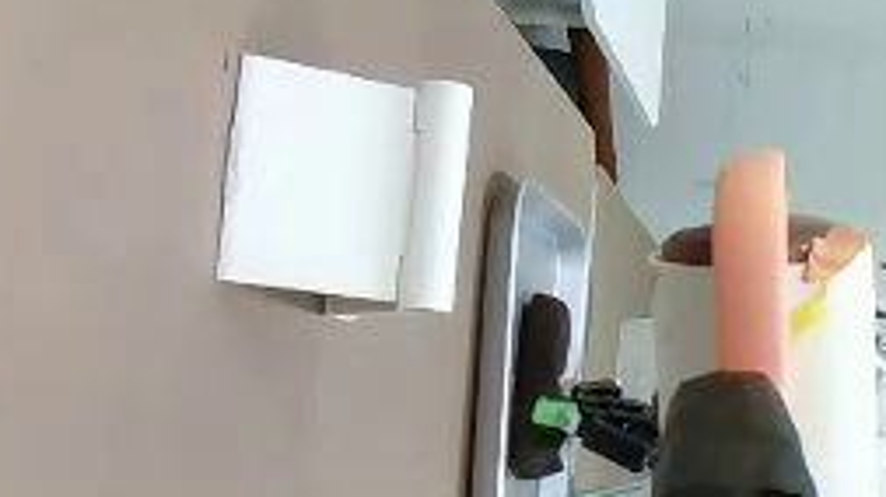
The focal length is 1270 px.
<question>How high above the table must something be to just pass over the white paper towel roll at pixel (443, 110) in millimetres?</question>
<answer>88 millimeters</answer>
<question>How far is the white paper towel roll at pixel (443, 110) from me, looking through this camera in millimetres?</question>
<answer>572 millimeters</answer>
